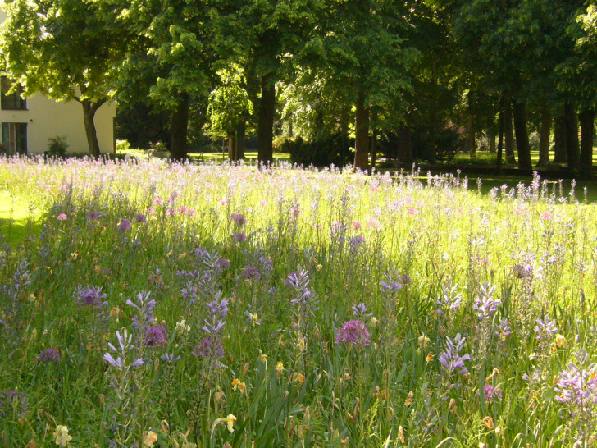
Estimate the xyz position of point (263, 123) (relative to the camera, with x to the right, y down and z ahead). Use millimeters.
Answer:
(-1465, -4222, 24547)

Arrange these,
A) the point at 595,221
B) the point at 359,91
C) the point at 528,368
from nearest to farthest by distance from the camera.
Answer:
the point at 528,368
the point at 595,221
the point at 359,91

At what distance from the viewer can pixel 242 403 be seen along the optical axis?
2436 mm

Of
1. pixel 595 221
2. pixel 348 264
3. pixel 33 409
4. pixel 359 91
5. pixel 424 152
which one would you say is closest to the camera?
pixel 33 409

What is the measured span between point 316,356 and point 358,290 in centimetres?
128

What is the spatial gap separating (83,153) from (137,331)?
41.7 metres

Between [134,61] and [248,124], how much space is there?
2411 cm

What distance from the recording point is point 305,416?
6.29ft

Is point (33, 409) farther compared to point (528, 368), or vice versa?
point (528, 368)

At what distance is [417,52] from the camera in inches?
902

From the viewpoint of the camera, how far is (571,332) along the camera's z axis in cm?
312

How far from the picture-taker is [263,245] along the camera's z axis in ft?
16.9

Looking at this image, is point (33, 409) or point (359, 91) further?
point (359, 91)

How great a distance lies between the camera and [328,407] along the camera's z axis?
2510mm

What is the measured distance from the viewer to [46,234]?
4.63 meters

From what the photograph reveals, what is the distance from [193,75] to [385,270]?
56.0 feet

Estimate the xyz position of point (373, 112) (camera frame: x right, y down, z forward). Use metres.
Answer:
(2.97, -4.41, 23.16)

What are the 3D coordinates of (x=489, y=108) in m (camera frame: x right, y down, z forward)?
(10.61, -6.39, 32.38)

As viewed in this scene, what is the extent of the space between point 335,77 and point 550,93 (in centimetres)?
796

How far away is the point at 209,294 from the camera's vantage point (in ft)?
8.42

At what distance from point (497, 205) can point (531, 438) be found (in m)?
8.31

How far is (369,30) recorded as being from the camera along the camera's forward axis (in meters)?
22.2

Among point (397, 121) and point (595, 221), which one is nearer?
point (595, 221)
